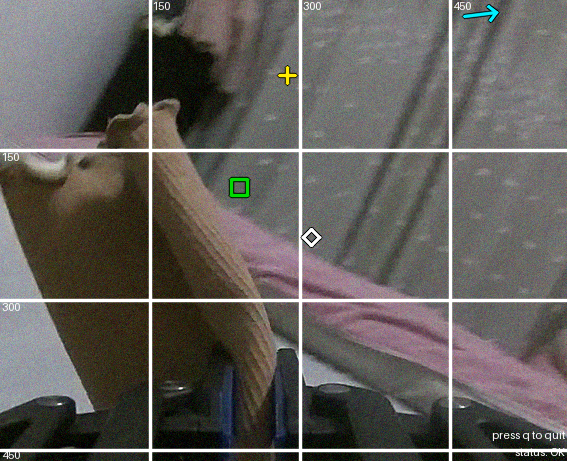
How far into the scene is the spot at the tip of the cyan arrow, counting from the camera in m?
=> about 2.21 metres
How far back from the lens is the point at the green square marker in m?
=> about 2.40 metres
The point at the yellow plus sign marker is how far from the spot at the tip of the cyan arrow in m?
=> about 0.98 metres
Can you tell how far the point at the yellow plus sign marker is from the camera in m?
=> about 2.38 metres
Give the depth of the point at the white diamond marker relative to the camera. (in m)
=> about 2.33 metres
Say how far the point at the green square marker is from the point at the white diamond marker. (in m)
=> about 0.38 metres
